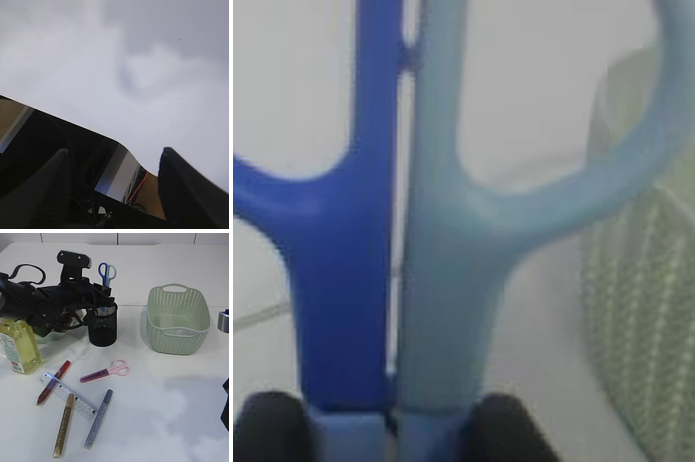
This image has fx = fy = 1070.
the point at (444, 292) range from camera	10 centimetres
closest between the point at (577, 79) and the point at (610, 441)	The point at (610, 441)
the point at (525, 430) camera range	11 centimetres
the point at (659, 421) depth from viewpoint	28 centimetres
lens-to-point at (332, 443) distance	11 centimetres
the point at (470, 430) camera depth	11 centimetres
